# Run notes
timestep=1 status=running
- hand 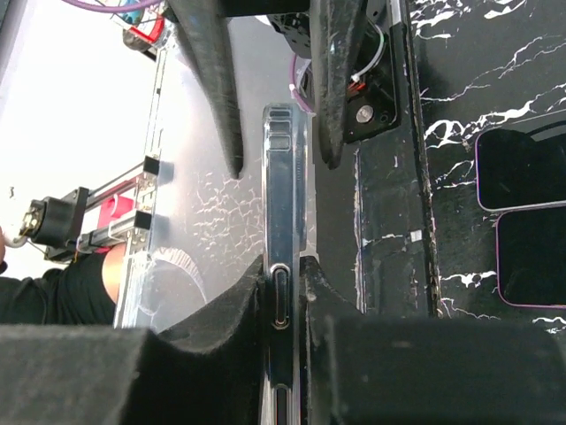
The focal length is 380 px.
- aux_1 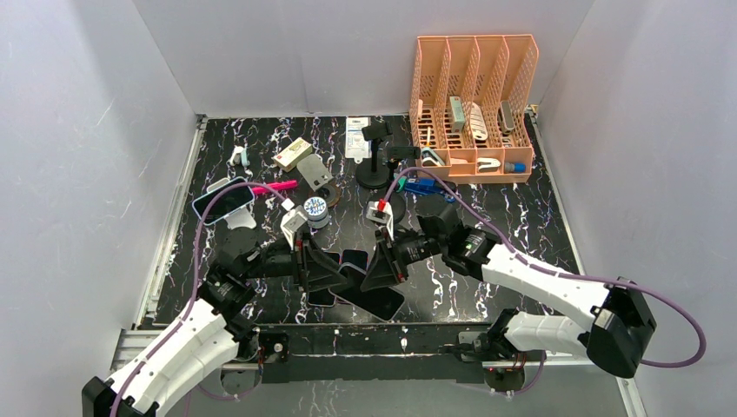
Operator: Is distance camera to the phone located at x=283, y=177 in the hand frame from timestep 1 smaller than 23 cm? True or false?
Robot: true
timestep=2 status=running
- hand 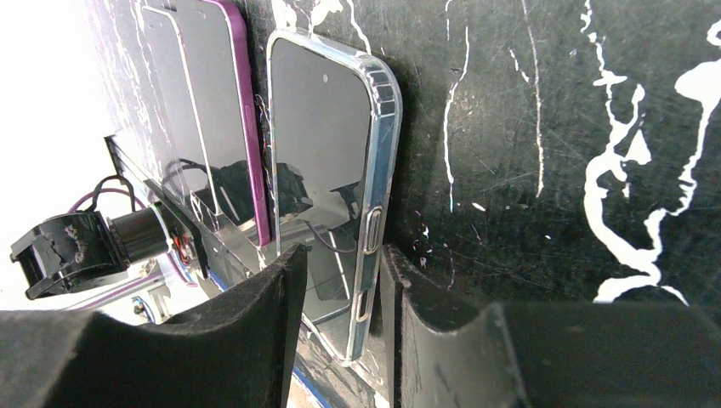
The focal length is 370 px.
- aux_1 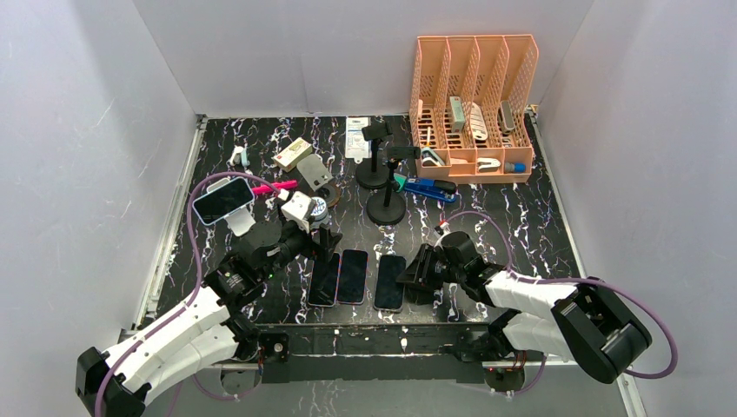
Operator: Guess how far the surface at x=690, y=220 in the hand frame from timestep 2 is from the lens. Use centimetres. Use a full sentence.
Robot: Along the camera's viewing axis, the surface at x=690, y=220 in the hand frame from timestep 2 is 7.4 cm out.
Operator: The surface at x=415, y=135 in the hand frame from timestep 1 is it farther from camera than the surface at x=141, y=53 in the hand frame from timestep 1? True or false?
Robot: false
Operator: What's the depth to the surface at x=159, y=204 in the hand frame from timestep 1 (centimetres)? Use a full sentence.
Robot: Relative to the camera, the surface at x=159, y=204 in the hand frame from timestep 1 sits at a depth of 70.1 cm.
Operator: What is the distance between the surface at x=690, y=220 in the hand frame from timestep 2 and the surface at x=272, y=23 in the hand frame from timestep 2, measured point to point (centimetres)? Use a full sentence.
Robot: A string stretched from the surface at x=690, y=220 in the hand frame from timestep 2 to the surface at x=272, y=23 in the hand frame from timestep 2 would measure 16.1 cm.
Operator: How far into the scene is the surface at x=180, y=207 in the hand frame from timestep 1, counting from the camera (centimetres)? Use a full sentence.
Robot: Seen from the camera, the surface at x=180, y=207 in the hand frame from timestep 1 lies at a depth of 64.3 cm.
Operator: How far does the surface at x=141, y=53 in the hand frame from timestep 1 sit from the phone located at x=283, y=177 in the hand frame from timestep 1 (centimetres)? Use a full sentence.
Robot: The segment joining the phone located at x=283, y=177 in the hand frame from timestep 1 and the surface at x=141, y=53 in the hand frame from timestep 1 has a length of 153.5 cm.
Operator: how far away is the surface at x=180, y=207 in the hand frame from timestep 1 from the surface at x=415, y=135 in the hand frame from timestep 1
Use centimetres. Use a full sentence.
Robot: The distance separating the surface at x=415, y=135 in the hand frame from timestep 1 and the surface at x=180, y=207 in the hand frame from timestep 1 is roughly 41.2 cm.
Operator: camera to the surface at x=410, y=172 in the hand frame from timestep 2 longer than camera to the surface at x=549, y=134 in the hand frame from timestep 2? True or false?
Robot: true
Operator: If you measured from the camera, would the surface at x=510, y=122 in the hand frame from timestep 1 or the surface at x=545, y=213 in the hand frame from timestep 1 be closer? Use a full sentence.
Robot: Between the surface at x=510, y=122 in the hand frame from timestep 1 and the surface at x=545, y=213 in the hand frame from timestep 1, the lens is nearest to the surface at x=545, y=213 in the hand frame from timestep 1.
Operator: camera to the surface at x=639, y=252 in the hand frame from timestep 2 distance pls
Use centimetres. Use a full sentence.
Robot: Relative to the camera, the surface at x=639, y=252 in the hand frame from timestep 2 sits at a depth of 8.3 cm.
